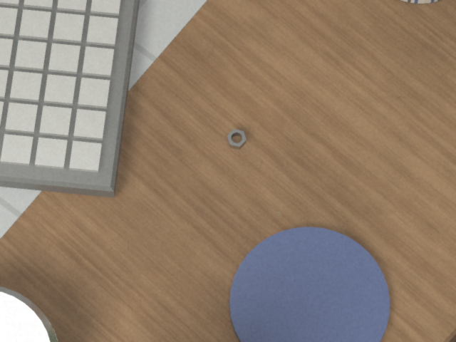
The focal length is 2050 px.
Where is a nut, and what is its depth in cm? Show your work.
Position in the image: (236, 133)
Edge pixels: (227, 139), (246, 139)
Size in the image = 246 - 227 = 19 px
Actual size ~ 1.0 cm
Distance from the camera = focal length * actual size / size in the image = 2050 * 1.0 / 19 = 107.9 cm
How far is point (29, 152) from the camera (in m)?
1.125
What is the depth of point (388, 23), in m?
1.174
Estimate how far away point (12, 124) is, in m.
1.131
